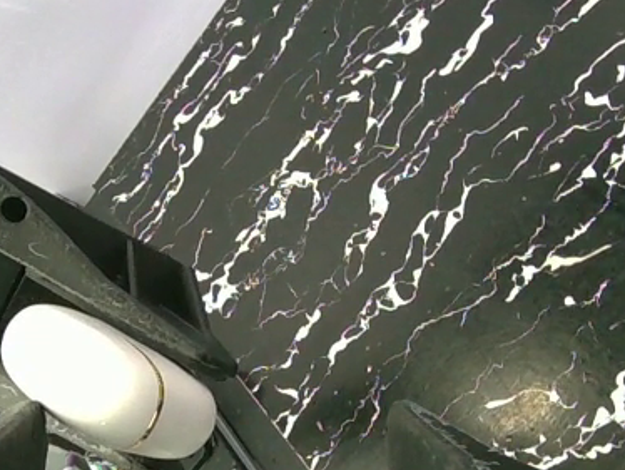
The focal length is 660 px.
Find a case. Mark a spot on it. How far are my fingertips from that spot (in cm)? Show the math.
Where the fingertips would meet: at (211, 410), depth ≈ 14.9 cm
Case: at (104, 385), depth ≈ 14.0 cm
Forward = object depth - fingertip depth = 14.0 - 14.9 = -0.9 cm
Right of the fingertips ≈ -2.3 cm
Down from the fingertips ≈ -0.6 cm
Distance = √(forward² + right² + down²) = √((-0.9)² + (-2.3)² + (-0.6)²) = 2.5 cm
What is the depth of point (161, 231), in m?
0.640
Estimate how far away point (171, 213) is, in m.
0.638
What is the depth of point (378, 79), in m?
0.521
